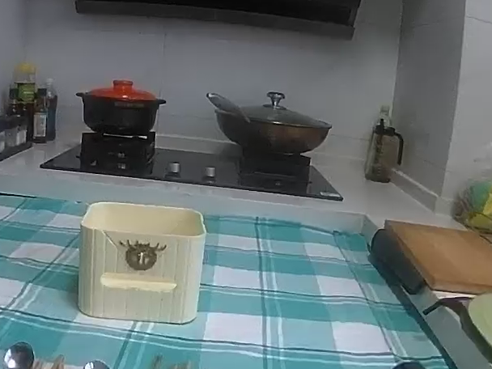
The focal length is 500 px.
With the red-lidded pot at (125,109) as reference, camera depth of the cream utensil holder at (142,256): closer.
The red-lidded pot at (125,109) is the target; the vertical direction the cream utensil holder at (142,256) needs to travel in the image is up.
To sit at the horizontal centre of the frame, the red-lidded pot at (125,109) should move right.
